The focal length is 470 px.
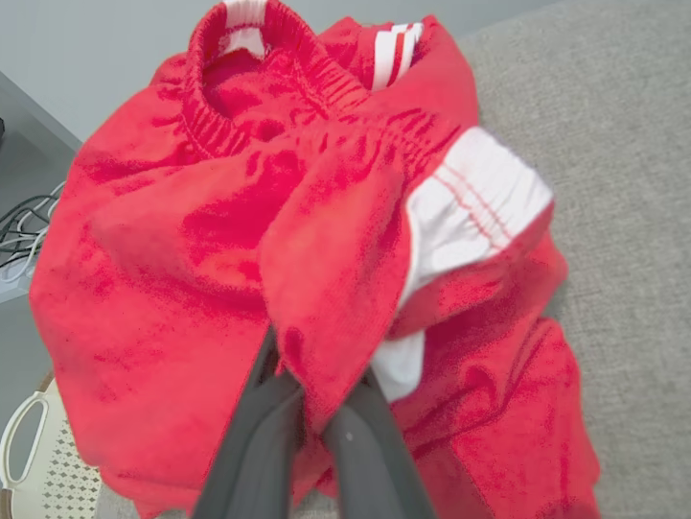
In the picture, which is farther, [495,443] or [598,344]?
[598,344]

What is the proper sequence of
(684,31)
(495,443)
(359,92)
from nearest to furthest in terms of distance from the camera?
1. (495,443)
2. (359,92)
3. (684,31)

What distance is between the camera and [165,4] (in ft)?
1.65

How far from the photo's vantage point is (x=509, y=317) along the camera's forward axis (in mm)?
123

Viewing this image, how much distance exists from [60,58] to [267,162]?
1.885ft

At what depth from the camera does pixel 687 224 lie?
0.15m

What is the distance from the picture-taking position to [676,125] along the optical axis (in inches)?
6.75

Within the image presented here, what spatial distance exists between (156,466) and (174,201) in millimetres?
80

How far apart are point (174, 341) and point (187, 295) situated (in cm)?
1.5

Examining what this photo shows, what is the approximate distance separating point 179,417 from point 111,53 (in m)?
0.56

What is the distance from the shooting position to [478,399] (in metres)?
0.12

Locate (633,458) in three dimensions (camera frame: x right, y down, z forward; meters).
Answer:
(0.076, 0.052, 0.123)

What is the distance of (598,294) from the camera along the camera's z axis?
15.0 centimetres

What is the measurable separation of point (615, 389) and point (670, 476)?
0.03m

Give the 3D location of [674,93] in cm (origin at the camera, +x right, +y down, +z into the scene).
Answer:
(12.3, -6.2, 18.0)

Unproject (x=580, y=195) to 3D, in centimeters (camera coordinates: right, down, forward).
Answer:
(8.3, -2.3, 17.2)

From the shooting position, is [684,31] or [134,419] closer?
[134,419]

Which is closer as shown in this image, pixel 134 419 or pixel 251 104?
pixel 134 419

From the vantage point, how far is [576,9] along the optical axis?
24.5 cm

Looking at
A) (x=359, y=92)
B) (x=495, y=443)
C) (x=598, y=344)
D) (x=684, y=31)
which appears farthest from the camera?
(x=684, y=31)

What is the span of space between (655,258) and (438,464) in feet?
0.31

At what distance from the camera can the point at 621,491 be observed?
0.12m

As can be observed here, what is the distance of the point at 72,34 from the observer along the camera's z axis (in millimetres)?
528
